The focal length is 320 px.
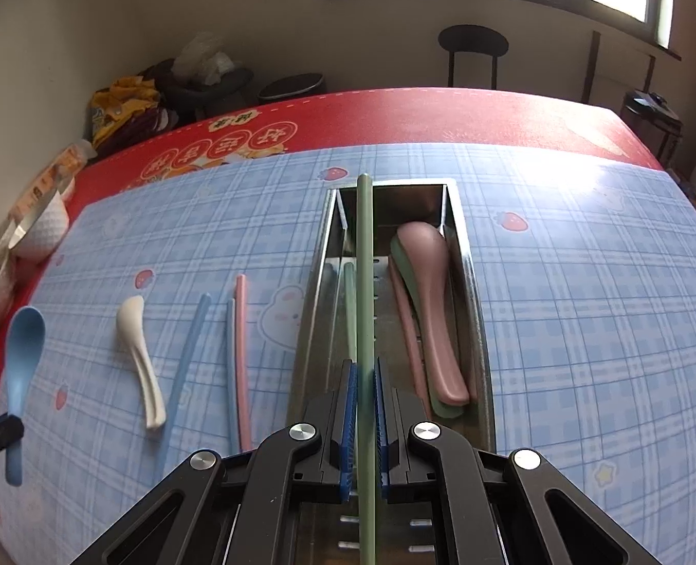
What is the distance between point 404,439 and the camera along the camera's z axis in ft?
0.242

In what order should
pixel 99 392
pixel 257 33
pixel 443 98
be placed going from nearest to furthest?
pixel 99 392, pixel 443 98, pixel 257 33

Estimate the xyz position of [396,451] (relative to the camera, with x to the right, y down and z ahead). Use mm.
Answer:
(12, 42, 70)

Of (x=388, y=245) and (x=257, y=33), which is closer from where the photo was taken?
(x=388, y=245)

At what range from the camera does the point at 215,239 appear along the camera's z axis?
285mm

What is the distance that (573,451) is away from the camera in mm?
129

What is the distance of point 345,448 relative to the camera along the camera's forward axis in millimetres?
73

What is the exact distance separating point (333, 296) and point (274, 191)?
0.162 m

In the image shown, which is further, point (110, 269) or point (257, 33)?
point (257, 33)

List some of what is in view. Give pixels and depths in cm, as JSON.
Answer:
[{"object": "pink spoon", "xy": [433, 303], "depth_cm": 18.7}, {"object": "green chopstick", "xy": [365, 283], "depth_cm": 13.0}, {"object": "cream spoon", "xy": [140, 350], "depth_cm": 21.0}, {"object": "steel utensil tray", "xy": [475, 313], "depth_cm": 15.2}, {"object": "pink chopstick", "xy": [241, 345], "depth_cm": 20.4}]

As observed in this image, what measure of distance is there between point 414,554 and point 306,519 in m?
0.061

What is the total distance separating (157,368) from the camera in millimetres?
209

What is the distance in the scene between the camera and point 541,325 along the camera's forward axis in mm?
182

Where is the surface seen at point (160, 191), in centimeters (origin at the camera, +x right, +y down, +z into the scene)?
(-26.1, -12.8, 37.4)

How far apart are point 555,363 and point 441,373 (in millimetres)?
82

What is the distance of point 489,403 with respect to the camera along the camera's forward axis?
0.124 metres

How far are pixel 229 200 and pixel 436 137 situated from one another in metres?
0.244

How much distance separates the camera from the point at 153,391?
0.189m
